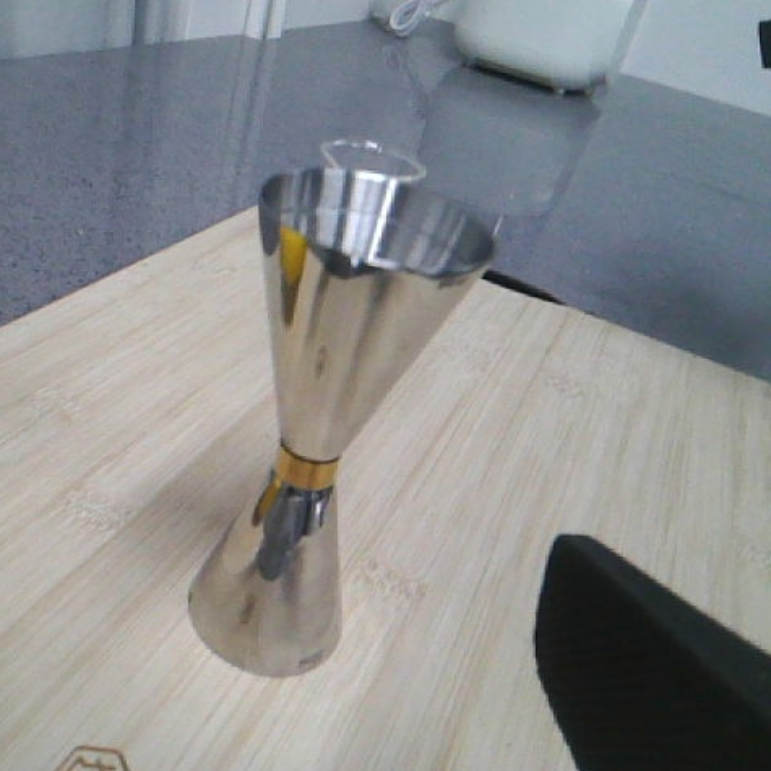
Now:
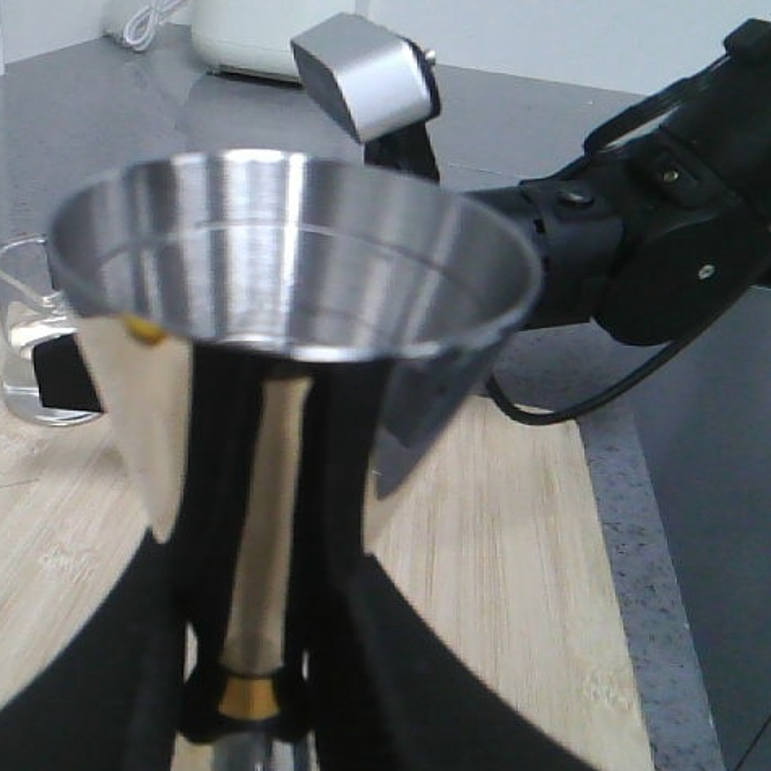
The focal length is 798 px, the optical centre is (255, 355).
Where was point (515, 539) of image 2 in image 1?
[702, 451]
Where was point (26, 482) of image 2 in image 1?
hidden
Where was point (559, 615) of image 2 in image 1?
[730, 506]
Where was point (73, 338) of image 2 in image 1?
hidden
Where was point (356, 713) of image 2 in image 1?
on the gripper
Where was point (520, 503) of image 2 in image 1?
[711, 430]
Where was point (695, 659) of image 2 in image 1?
out of view
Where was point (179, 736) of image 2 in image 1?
on the gripper
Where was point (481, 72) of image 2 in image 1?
[739, 110]
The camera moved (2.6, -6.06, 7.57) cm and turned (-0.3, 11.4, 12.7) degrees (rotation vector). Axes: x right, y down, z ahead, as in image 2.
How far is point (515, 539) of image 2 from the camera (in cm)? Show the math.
In image 1: (702, 451)
Lens distortion: small
Without the rotation = (702, 451) rotated by (0.3, -11.4, -12.7) degrees = (522, 363)
Shift in y = 363 - 539 = -176 px
Pixels from centre = 363 - 355 = 8 px
Depth = (focal length * move down - pixels from centre * move ahead) / shift = (798 * (-6.06) - 8 * 7.57) / (-176) = (-4835.88 - 60.56) / (-176) = -4896.44 / (-176) = 27.8 cm
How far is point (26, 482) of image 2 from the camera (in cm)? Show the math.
In image 1: hidden, so can't triangulate
Estimated depth ≈ 28.1 cm
